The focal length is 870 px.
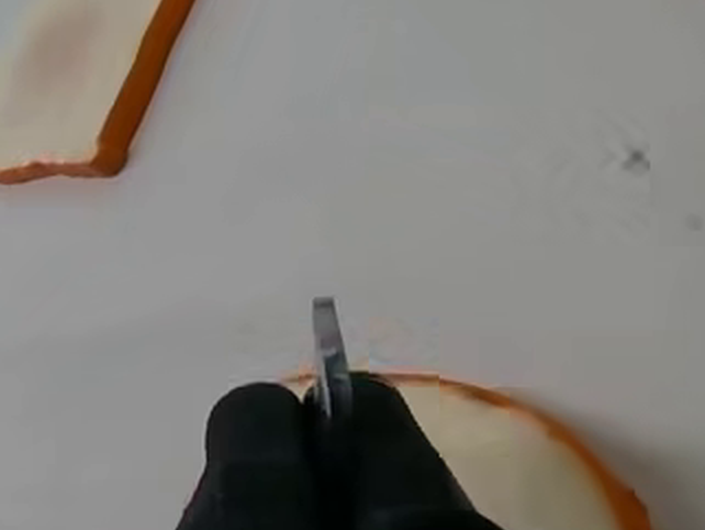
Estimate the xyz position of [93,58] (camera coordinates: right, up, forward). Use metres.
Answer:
(-0.097, 0.077, 0.320)

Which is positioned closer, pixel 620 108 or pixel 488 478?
pixel 488 478

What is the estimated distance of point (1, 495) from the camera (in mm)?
249

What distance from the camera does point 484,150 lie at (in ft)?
0.66

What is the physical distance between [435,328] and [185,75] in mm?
156

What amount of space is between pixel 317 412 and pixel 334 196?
0.459 feet

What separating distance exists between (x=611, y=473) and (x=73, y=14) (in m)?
0.30

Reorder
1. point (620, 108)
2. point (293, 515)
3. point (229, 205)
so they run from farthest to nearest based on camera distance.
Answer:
1. point (229, 205)
2. point (620, 108)
3. point (293, 515)

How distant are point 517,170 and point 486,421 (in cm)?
6.3

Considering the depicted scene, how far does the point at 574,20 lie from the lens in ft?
0.67

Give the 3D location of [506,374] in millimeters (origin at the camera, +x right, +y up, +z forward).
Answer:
(28, -21, 167)

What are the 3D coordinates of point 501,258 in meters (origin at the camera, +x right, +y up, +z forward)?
(0.030, 0.001, 0.184)

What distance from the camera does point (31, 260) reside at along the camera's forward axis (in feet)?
1.00

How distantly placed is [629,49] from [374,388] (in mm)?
129

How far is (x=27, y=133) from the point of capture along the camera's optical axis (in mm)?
327

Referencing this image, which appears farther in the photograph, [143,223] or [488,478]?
[143,223]

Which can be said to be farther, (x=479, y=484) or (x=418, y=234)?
(x=418, y=234)

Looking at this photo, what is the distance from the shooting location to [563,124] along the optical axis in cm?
19.2

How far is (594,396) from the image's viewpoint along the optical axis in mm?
155

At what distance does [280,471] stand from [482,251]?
4.74 inches

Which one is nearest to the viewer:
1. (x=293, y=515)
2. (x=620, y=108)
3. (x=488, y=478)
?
(x=293, y=515)

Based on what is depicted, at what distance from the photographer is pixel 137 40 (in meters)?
0.30

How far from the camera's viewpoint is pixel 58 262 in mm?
290
